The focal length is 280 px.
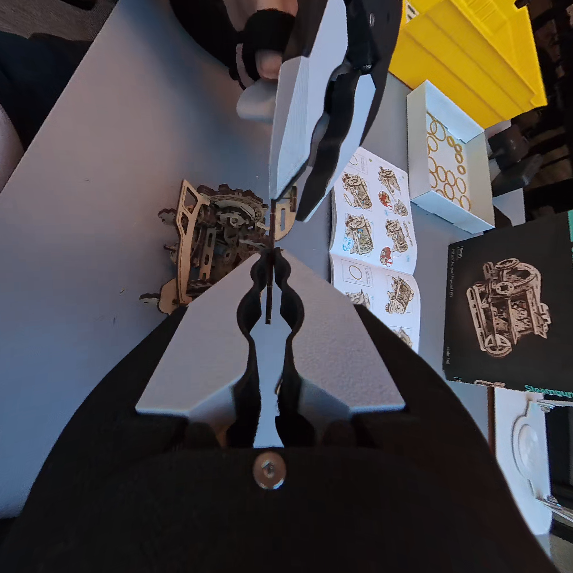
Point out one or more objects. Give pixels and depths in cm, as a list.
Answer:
- grey table (87, 197): 18.4 cm
- brown wooden gear model (219, 233): 17.6 cm
- black kit box (523, 297): 32.8 cm

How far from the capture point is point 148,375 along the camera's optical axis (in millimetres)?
71

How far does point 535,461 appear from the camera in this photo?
17.99 inches

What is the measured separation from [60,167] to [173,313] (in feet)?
0.56

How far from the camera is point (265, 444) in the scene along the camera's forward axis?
0.23 meters

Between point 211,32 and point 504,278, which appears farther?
point 504,278

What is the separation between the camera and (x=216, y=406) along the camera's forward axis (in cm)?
6.7

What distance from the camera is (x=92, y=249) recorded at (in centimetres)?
18.2

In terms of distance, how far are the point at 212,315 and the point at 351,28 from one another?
7.18 inches

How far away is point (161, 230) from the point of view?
208mm

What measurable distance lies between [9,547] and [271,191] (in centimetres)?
14.3

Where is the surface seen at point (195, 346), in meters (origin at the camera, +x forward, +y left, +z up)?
(0.080, 0.027, -0.017)

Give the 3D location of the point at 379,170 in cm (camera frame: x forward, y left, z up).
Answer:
(36.5, -12.0, 15.3)

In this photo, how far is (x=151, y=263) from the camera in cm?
20.1

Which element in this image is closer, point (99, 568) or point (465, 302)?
point (99, 568)

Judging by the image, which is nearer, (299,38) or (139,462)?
(139,462)

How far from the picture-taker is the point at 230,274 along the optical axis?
0.369 ft

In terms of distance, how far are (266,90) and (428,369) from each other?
0.16m
